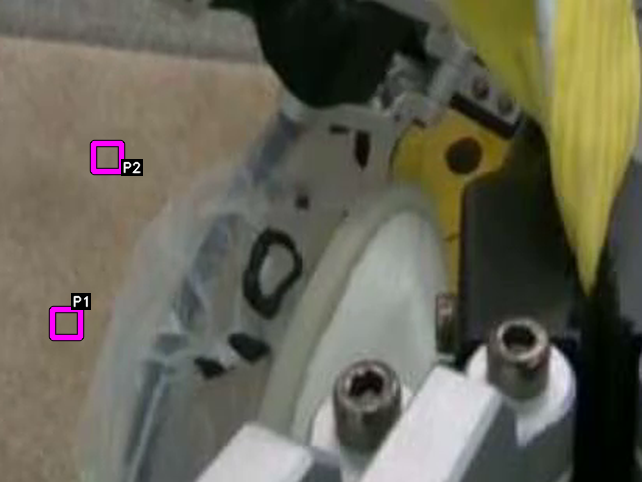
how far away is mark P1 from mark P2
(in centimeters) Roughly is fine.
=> 12cm.
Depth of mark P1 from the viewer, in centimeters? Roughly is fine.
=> 57cm.
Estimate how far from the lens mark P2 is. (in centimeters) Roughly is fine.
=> 65cm.
